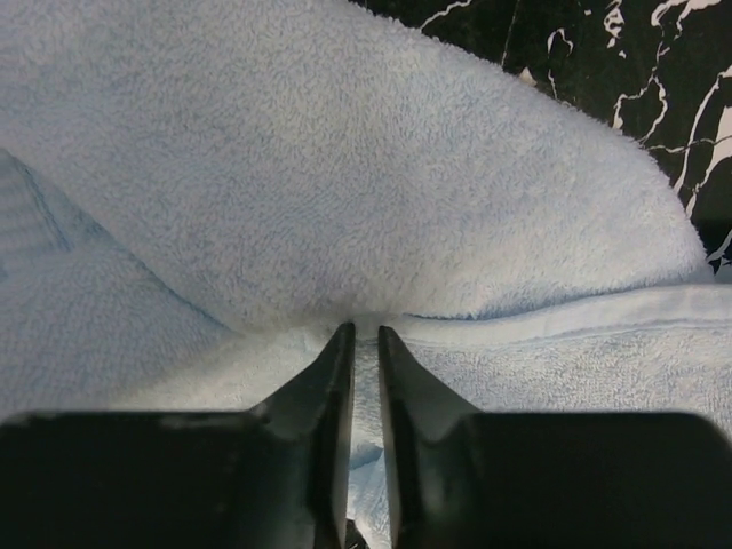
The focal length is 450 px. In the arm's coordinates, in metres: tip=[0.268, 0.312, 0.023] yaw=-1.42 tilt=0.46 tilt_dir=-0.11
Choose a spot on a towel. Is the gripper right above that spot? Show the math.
Towel: at (237, 177)
Spot straight below the gripper: (365, 337)
Offset right in the picture: about -0.034 m
Offset up in the picture: about 0.056 m
Picture right, in the arm's axes = (cos(yaw), sin(yaw)) = (cos(-1.42), sin(-1.42)) = (0.150, -0.989)
Picture up, in the arm's axes = (-sin(yaw), cos(yaw)) = (0.989, 0.150)
Move = offset right * picture right + offset up * picture up = -0.034 * (0.150, -0.989) + 0.056 * (0.989, 0.150) = (0.050, 0.042) m
Target = tip + move = (0.268, 0.312) + (0.050, 0.042) = (0.318, 0.354) m
Distance to move = sqrt(0.050^2 + 0.042^2) = 0.065 m
Lined up (within 0.02 m)? 0.065 >= 0.02, so no
